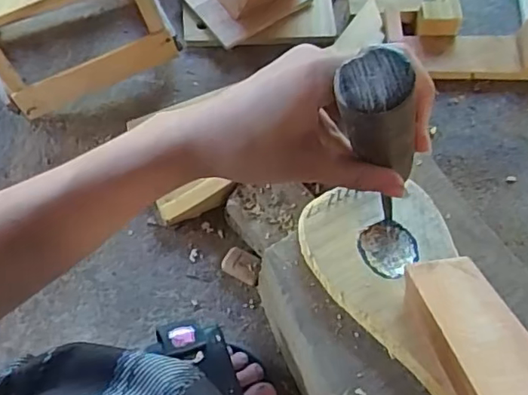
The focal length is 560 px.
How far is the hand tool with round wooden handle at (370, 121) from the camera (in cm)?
35.6
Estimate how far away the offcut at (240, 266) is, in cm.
63.1
